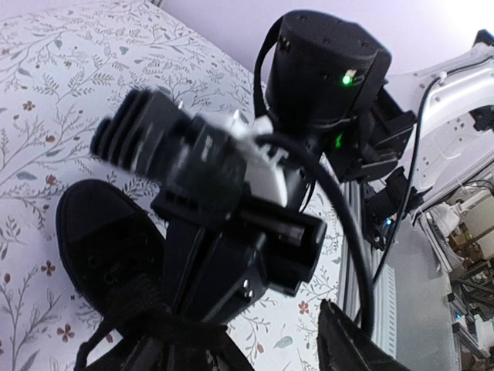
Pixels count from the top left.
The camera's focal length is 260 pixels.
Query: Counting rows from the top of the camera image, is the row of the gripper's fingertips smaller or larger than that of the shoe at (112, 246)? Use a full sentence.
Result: The row number is larger for the gripper's fingertips.
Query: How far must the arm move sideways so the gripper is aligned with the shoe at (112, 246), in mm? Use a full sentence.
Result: With respect to the gripper tips, the lateral displacement of the shoe at (112, 246) is 97 mm left.
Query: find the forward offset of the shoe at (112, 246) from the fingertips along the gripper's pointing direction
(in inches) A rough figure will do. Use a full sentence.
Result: For the fingertips to be even with the shoe at (112, 246), the arm must advance 3 in.
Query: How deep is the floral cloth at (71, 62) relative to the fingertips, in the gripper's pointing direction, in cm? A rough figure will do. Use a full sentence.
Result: The floral cloth at (71, 62) lies ahead of the gripper tips, along the gripper axis, by 28 cm.
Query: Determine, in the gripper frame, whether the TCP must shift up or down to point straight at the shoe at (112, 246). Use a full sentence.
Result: For pointing at the shoe at (112, 246), the required vertical shift in gripper coordinates is down.
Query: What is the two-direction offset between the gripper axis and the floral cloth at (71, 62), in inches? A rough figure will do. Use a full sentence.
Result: The sideways and vertical offset from the gripper's axis to the floral cloth at (71, 62) is 10 in left and 5 in up.
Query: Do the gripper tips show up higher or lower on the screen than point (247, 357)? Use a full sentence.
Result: The gripper tips are higher in the 2D image.
